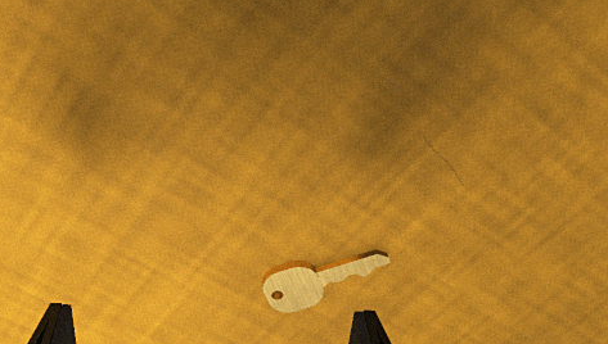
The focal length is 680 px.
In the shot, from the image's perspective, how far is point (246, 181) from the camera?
20.6 cm

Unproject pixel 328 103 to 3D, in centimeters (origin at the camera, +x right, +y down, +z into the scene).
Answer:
(0.7, -1.9, 19.5)

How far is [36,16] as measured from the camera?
0.172 metres

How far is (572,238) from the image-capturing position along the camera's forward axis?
0.232 meters

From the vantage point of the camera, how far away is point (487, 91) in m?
0.199

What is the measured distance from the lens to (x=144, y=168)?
0.200m

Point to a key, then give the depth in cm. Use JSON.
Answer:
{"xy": [311, 280], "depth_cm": 22.6}

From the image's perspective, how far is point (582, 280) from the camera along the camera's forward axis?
24.3 centimetres

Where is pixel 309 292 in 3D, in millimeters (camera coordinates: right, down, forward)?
(2, 40, 229)

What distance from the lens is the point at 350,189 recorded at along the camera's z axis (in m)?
0.212

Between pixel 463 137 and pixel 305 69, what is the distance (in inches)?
2.07

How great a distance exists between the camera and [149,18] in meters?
0.176
